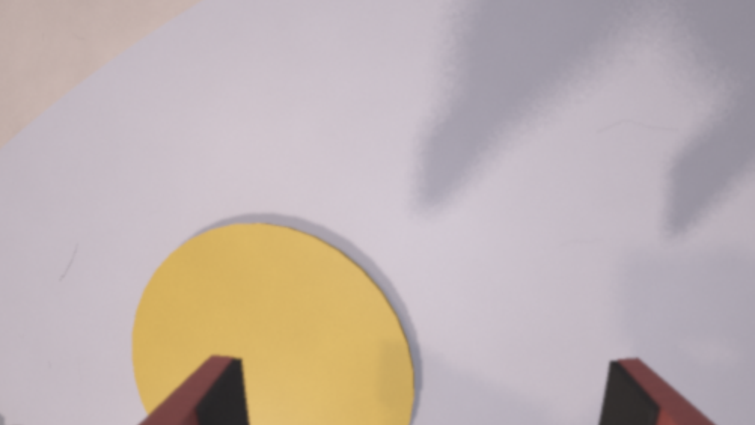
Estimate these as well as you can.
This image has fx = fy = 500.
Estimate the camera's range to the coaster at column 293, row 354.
14.9 cm
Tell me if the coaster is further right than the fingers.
No
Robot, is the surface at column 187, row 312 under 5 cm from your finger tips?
No
